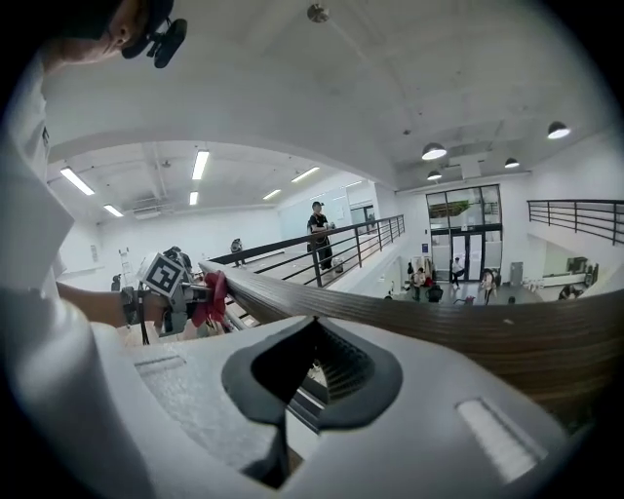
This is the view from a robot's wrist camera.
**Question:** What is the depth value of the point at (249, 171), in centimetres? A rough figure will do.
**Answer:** 457 cm

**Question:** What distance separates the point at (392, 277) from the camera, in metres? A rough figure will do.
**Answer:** 5.81 m

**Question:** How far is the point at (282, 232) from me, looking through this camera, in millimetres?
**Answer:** 7452 mm

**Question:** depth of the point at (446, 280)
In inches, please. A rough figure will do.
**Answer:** 224 in

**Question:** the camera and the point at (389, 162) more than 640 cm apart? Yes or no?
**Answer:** no

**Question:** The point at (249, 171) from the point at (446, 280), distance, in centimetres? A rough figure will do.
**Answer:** 968 cm

